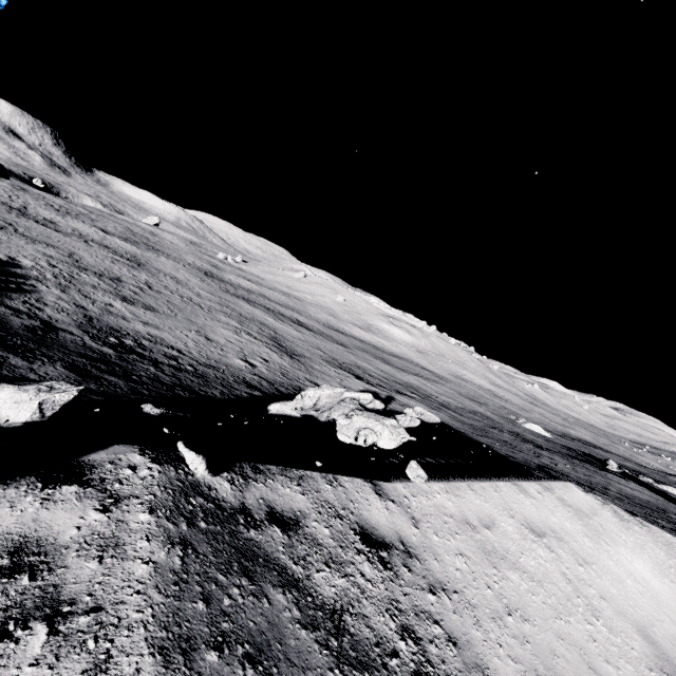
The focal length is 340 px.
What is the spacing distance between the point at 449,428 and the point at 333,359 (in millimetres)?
16833

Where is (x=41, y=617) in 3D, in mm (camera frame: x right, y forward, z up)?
(-1919, 2189, -1810)

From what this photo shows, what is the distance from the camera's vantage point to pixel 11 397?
3877mm

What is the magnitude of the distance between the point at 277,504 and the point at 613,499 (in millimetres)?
33799

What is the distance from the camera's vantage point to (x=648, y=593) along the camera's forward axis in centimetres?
660

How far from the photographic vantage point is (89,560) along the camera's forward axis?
8.41ft

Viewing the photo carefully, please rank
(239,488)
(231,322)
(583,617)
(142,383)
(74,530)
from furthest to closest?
(231,322), (142,383), (583,617), (239,488), (74,530)

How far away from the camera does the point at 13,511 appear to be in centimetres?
285

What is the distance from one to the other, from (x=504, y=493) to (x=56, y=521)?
7.41 m

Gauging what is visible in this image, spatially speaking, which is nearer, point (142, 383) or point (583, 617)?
point (583, 617)

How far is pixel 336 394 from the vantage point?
335 inches

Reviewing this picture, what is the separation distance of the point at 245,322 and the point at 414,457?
1401 inches

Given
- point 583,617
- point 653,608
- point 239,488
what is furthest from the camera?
point 653,608

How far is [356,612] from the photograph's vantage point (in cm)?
346

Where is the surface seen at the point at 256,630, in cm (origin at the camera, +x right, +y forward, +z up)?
(-65, 268, -232)

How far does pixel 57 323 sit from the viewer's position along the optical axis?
18.5 m

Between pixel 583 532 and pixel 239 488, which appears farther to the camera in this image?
pixel 583 532

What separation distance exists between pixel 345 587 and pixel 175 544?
188 centimetres

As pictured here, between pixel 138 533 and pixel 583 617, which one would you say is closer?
pixel 138 533

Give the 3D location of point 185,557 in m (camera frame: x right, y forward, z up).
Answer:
(-1.29, 2.85, -1.85)

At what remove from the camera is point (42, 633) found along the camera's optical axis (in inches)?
83.2

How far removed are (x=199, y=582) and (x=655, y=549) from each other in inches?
404

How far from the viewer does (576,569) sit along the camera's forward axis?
20.2 ft
